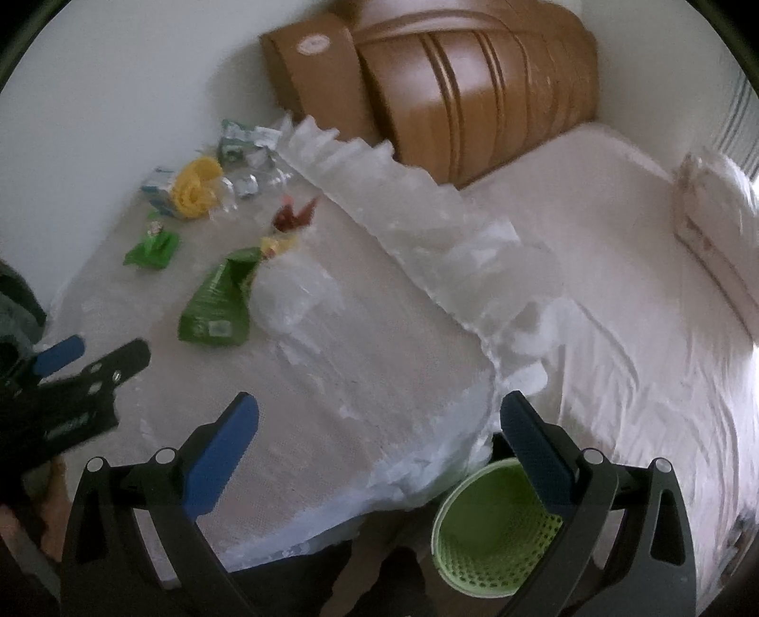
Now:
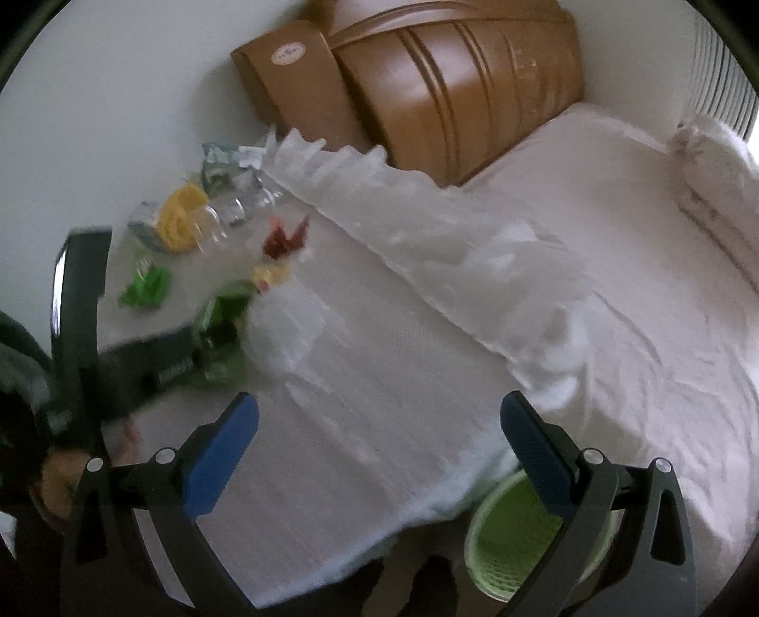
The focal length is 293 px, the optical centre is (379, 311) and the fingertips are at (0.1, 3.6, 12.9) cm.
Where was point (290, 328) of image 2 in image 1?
[292, 291]
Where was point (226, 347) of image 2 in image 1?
[229, 306]
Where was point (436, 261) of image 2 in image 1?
[426, 248]
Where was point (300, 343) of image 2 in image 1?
[300, 305]
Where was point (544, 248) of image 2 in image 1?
[528, 248]
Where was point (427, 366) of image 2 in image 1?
[409, 338]
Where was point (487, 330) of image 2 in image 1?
[465, 312]
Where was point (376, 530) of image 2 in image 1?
[349, 484]
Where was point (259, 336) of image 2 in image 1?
[264, 295]
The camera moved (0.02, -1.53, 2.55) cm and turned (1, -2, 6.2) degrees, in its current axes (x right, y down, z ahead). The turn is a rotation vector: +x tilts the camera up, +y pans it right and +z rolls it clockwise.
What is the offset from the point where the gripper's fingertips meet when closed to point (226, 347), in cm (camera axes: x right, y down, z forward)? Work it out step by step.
Match in image 1: (229, 306)
Lens distortion: too large to triangulate
Depth ≈ 21.3 cm
Right of the camera ≈ -12.5 cm
Down from the camera ≈ 2.9 cm
From the fingertips = (right, down, depth) - fingertips = (-12.5, 2.9, 21.3) - (0.1, 3.6, 12.9) = (-12.6, -0.7, 8.4) cm
Between the fingers? no
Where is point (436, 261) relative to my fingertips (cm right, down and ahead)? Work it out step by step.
Match in image 1: (426, 248)
Lens distortion: too large to triangulate
Depth ≈ 21.6 cm
Right of the camera ≈ 4.3 cm
Down from the camera ≈ -3.8 cm
From the fingertips = (right, down, depth) - fingertips = (4.3, -3.8, 21.6) - (0.1, 3.6, 12.9) = (4.2, -7.4, 8.7) cm
Between the fingers? no
